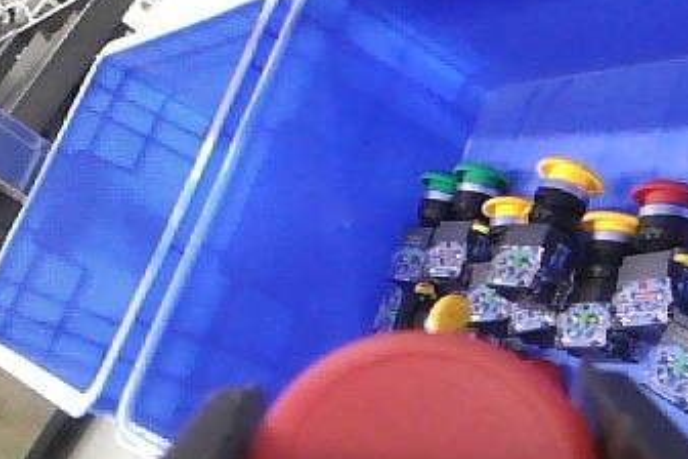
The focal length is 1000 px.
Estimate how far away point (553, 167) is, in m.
0.533
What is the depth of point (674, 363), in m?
0.450
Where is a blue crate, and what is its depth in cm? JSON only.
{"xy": [54, 316], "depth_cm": 101.2}
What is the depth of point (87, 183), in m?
1.032
